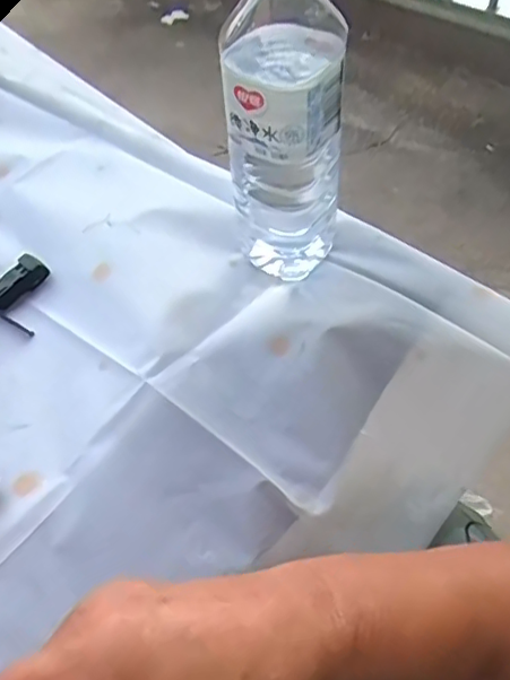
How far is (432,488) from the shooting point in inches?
15.09

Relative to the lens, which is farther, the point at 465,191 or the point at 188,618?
the point at 465,191

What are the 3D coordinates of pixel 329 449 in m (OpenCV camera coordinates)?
(0.042, 0.061, 0.371)

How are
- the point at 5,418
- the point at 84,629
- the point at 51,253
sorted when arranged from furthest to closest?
the point at 51,253 > the point at 5,418 > the point at 84,629

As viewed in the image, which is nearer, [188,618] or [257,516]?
[188,618]

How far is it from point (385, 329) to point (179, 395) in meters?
0.136

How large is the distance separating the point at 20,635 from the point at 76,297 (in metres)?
0.212

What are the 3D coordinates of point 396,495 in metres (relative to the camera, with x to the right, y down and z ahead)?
(0.080, 0.088, 0.374)

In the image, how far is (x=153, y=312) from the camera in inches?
16.56

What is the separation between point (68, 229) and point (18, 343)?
10.0cm

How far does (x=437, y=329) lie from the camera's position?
41.2cm

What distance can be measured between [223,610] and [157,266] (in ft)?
0.909

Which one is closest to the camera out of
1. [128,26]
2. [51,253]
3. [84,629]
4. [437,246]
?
[84,629]

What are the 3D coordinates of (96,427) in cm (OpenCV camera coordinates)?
(-9.1, 5.0, 37.7)

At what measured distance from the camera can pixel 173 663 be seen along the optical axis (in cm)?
20.7

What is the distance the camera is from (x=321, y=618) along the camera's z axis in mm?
230

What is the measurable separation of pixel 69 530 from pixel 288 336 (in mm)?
170

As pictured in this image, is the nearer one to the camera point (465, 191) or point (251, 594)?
point (251, 594)

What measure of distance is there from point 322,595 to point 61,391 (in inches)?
8.75

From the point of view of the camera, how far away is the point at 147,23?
1.902 m

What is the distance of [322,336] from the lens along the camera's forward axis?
407 millimetres

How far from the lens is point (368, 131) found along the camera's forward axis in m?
1.523

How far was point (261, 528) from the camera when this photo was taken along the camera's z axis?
341mm
